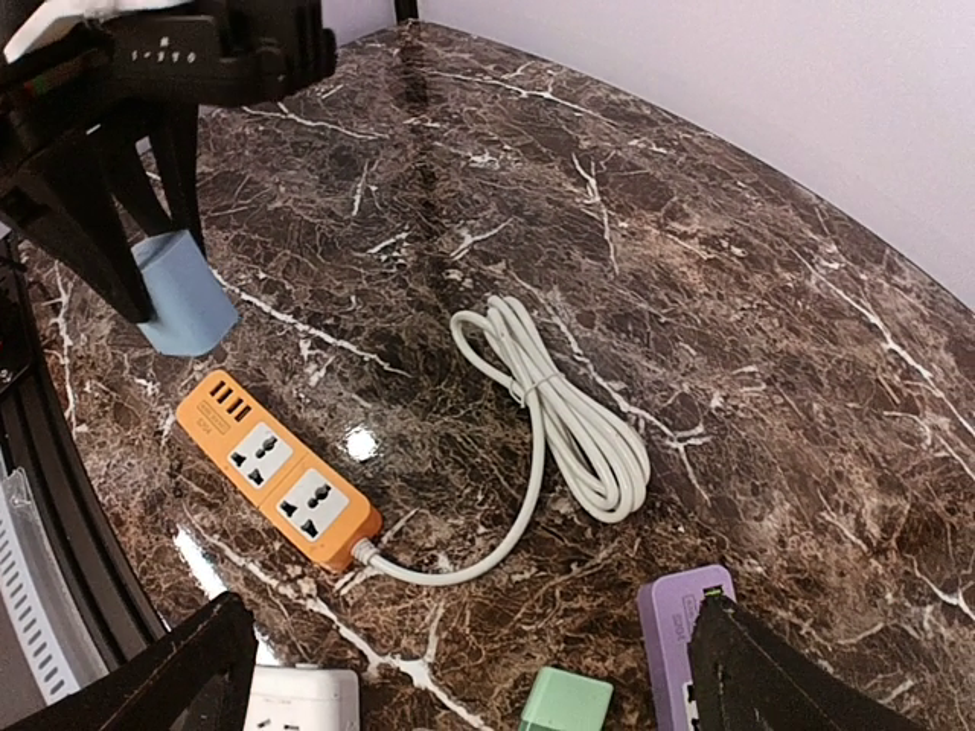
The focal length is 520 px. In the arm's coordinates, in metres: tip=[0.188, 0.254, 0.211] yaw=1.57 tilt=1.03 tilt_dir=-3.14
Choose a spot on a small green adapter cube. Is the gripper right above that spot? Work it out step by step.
Small green adapter cube: at (567, 701)
Where the gripper would land: (481, 658)
Gap right in the image ≈ 0.044 m
Gap up in the image ≈ -0.026 m
Image right, in the arm's axes = (cos(yaw), sin(yaw)) = (cos(1.57), sin(1.57)) = (0.001, 1.000)
Image up, in the arm's axes = (-sin(yaw), cos(yaw)) = (-1.000, 0.001)
Move = gap right × image right + gap up × image up = 0.044 × (0.001, 1.000) + (-0.026) × (-1.000, 0.001) = (0.026, 0.044) m
Goal = tip + move = (0.188, 0.254) + (0.026, 0.044) = (0.214, 0.298) m
Length of the move = √(0.026² + 0.044²) = 0.051 m
Lined up (within 0.02 m)? 0.051 ≥ 0.02, so no
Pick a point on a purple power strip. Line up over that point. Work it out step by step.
Purple power strip: at (672, 600)
Where the gripper would land: (481, 658)
Gap right in the image ≈ 0.104 m
Gap up in the image ≈ 0.023 m
Image right, in the arm's axes = (cos(yaw), sin(yaw)) = (cos(1.57), sin(1.57)) = (0.001, 1.000)
Image up, in the arm's axes = (-sin(yaw), cos(yaw)) = (-1.000, 0.001)
Move = gap right × image right + gap up × image up = 0.104 × (0.001, 1.000) + 0.023 × (-1.000, 0.001) = (-0.023, 0.104) m
Goal = tip + move = (0.188, 0.254) + (-0.023, 0.104) = (0.165, 0.358) m
Length of the move = √((-0.023)² + 0.104²) = 0.107 m
Lined up already (within 0.02 m)? 0.107 ≥ 0.02, so no
